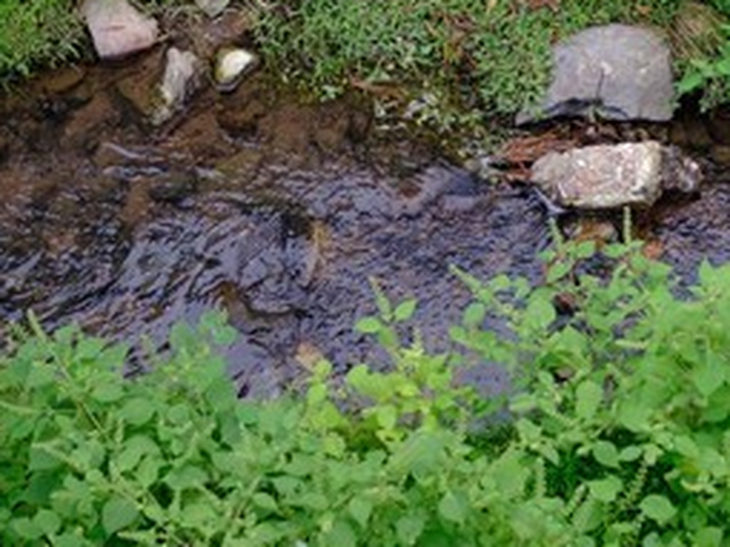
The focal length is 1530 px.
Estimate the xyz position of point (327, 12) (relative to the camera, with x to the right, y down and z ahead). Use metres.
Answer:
(-0.13, -0.92, 5.40)

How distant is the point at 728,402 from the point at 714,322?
0.61 ft

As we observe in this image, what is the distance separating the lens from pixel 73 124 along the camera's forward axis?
17.9ft

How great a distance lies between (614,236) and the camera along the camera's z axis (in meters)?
4.82

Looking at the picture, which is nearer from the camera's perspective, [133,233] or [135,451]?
[135,451]

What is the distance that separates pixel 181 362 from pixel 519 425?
2.66 feet

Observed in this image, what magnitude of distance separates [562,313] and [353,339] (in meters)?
0.65

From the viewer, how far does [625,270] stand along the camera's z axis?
3.73m

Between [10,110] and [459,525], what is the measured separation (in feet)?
9.89

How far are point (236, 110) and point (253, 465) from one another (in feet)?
7.62

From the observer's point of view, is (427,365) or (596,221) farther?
(596,221)

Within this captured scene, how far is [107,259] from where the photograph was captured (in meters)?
5.12

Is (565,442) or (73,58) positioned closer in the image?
(565,442)

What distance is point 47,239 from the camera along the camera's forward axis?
521cm

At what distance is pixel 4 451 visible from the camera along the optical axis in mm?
3643

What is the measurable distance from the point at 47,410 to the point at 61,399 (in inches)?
2.7

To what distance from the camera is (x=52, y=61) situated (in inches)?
219

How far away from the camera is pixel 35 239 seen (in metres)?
5.22

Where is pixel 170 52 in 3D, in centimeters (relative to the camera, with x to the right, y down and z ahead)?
(-67, -78, 548)

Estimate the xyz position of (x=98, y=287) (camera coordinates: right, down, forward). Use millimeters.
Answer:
(-835, 41, 5055)

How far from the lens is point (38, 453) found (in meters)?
3.50
